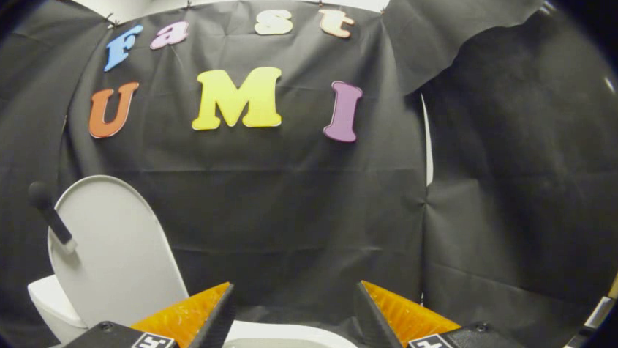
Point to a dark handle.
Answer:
(52, 217)

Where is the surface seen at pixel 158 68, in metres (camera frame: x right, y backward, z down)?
(-0.758, -0.905, -0.649)

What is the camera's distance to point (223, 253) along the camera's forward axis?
0.983 meters

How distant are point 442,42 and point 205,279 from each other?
159.1cm

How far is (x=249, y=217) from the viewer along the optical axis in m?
0.991

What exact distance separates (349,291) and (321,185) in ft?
2.067

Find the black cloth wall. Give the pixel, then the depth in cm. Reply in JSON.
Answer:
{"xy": [295, 220], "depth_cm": 103.5}

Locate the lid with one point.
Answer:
(119, 257)

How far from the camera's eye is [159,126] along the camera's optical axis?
0.909 meters

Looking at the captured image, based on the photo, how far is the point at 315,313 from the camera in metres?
1.049

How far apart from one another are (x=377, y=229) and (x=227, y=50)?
1.239m

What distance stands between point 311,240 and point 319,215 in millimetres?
144

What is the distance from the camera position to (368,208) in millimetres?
1079

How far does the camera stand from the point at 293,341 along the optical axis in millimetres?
431

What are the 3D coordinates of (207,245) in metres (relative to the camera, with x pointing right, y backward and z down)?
(-0.466, -0.962, 0.365)

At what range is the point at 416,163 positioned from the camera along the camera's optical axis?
977mm

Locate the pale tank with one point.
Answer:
(50, 302)

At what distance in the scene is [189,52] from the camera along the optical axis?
3.040 ft
